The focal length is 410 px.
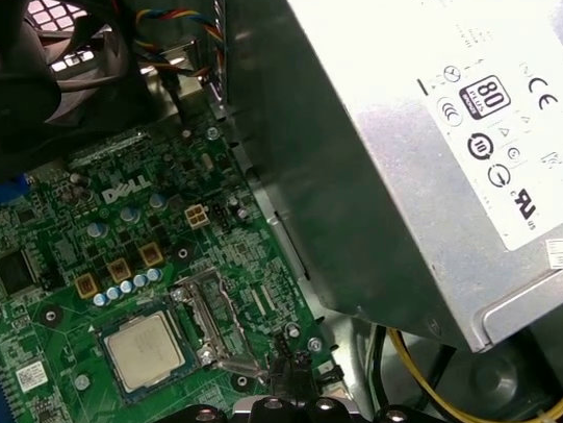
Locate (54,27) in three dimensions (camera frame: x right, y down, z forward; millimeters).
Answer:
(-88, -71, 154)

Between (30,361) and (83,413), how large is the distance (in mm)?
38

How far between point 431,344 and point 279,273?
10.1 centimetres

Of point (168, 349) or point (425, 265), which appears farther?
point (168, 349)

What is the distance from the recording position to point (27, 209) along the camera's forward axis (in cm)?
21.9

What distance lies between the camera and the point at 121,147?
23.1 centimetres

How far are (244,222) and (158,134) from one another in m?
0.069

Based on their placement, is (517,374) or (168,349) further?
(517,374)

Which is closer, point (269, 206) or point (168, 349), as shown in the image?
point (168, 349)

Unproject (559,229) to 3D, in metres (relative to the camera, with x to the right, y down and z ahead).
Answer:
(0.067, 0.004, 0.100)

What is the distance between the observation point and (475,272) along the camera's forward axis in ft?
0.315

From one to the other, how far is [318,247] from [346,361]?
88 millimetres

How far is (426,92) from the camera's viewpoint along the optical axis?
0.335ft

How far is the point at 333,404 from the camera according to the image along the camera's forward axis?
4.20 inches

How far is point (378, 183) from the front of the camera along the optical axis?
0.101 metres

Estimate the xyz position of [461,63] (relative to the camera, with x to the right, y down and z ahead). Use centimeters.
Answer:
(4.6, -3.8, 10.5)

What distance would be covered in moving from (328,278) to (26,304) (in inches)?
6.20

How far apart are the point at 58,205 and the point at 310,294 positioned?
149 millimetres

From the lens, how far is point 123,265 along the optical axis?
0.214 metres

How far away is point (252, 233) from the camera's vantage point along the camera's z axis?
9.16 inches

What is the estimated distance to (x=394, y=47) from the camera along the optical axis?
0.103 m

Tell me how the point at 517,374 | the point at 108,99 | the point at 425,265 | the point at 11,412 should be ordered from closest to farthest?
the point at 425,265, the point at 108,99, the point at 11,412, the point at 517,374

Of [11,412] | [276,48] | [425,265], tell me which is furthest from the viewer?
[11,412]
